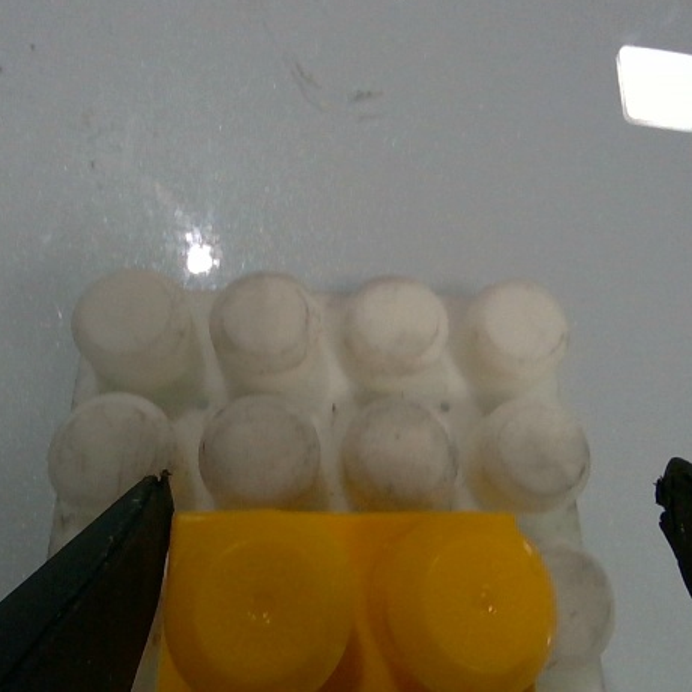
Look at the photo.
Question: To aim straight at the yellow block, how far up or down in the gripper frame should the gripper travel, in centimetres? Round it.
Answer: down: 1

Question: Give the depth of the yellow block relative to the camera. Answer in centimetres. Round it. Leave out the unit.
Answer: 9

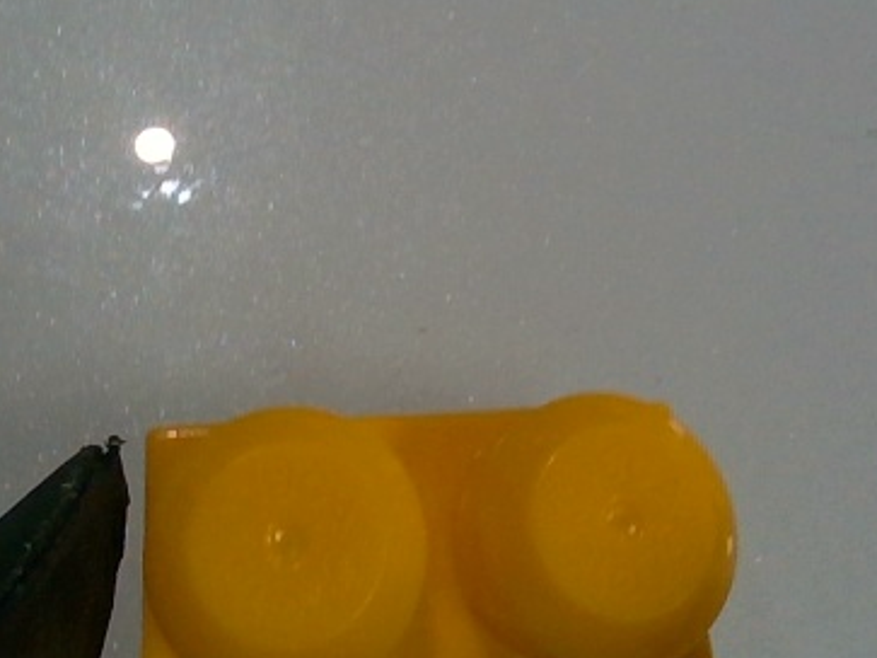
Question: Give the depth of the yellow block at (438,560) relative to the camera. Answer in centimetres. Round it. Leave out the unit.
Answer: 9

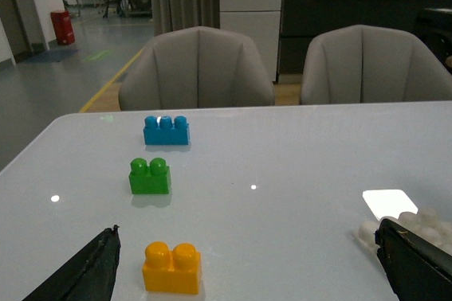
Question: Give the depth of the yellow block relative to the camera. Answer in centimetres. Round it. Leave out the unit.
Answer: 36

